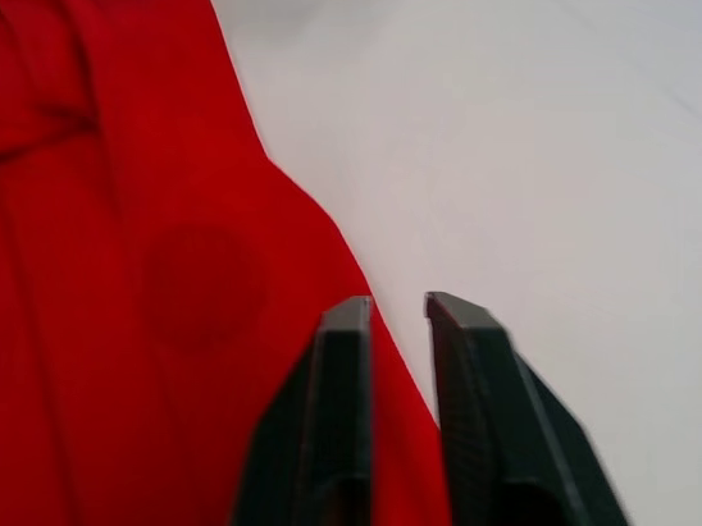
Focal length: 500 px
1. Where along the depth axis is the surface at (165, 437), counting from the camera?
A) 47cm B) 31cm C) 14cm D) 21cm
C) 14cm
2. how far is it the surface at (261, 46) to the surface at (165, 437)
A) 20cm B) 14cm
A) 20cm
3. Need to know the nearer one: the surface at (318, 177) or the surface at (210, 192).
A) the surface at (318, 177) B) the surface at (210, 192)
B) the surface at (210, 192)
4. Of the two, the surface at (261, 46) and the surface at (13, 357), which one is farther back?
A) the surface at (13, 357) B) the surface at (261, 46)
B) the surface at (261, 46)
5. How much depth separates the surface at (482, 434) from the surface at (19, 223)?
A) 20cm B) 11cm
B) 11cm
6. Find the real distance, not the image one, between the surface at (210, 192) and the surface at (13, 357).
A) 14cm B) 8cm
B) 8cm
